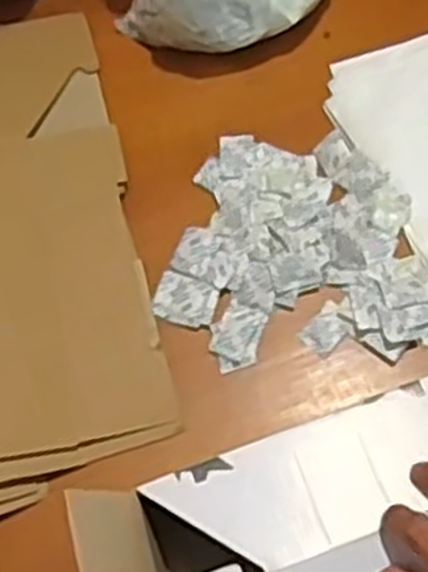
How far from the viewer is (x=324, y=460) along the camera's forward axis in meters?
0.599

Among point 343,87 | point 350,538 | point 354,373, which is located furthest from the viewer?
point 343,87

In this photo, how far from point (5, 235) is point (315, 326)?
0.866 feet

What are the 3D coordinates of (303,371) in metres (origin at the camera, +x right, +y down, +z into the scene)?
(0.070, 0.066, 0.728)

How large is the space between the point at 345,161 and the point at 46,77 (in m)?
0.282

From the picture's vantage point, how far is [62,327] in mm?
745

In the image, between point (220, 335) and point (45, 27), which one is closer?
point (220, 335)

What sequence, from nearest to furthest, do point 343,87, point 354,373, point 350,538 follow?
point 350,538
point 354,373
point 343,87

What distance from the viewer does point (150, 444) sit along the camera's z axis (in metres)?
0.719

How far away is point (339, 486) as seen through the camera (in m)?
0.591

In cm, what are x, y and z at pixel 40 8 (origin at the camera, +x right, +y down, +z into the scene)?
(-16.7, -26.6, 86.7)

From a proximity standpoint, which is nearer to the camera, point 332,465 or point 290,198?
point 332,465

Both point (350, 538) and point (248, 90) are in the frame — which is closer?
point (350, 538)

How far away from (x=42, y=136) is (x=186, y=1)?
171 millimetres

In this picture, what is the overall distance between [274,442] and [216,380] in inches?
5.30

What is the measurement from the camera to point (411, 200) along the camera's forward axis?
2.508 ft

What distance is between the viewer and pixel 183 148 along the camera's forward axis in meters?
0.803

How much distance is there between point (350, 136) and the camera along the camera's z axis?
0.798 metres

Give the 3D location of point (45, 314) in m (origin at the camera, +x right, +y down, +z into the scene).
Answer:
(-0.135, 0.022, 0.747)

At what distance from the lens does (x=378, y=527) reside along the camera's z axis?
1.868ft

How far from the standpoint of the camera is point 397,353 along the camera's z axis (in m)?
0.723

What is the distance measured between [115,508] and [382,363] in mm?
256

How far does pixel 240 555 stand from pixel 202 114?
40.0 cm
